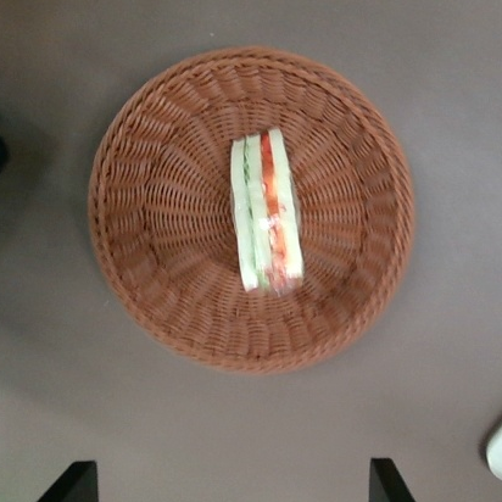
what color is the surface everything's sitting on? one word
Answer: Gray
How far is the sandwich at x=265, y=212 from where the picture was taken?
Answer: Looks like 0.383 meters.
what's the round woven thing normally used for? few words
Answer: Holding or serving food and small items
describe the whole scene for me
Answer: A round brown woven basket sits on a plain gray surface, seen from above, with a wrapped sandwich in it. Two dark gripper tips show at the bottom edge. There's also part of a white object at the right edge and something dark at the left edge.
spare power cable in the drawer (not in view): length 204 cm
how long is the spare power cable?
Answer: 204 cm
